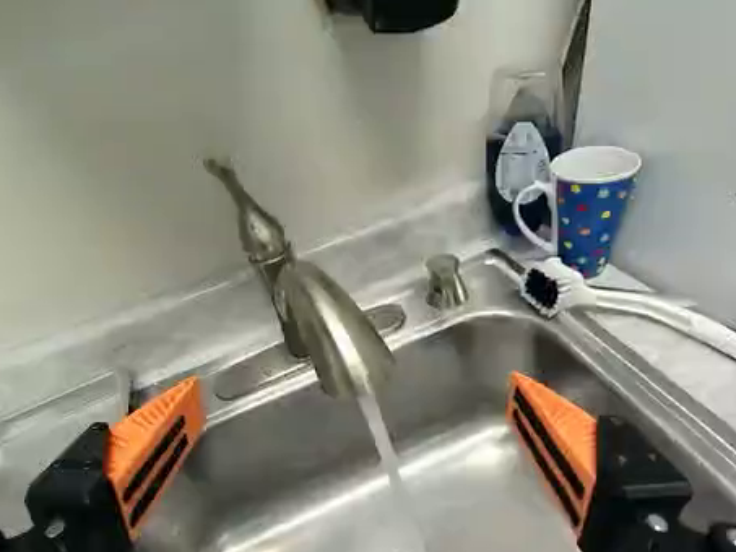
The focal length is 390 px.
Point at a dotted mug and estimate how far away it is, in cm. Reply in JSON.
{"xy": [593, 177], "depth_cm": 43.7}
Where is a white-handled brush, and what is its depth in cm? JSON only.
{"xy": [554, 288], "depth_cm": 43.9}
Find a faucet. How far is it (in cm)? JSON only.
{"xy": [327, 328], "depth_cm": 25.2}
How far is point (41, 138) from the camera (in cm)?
37.7
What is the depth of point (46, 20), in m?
0.332
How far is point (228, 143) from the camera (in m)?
0.438
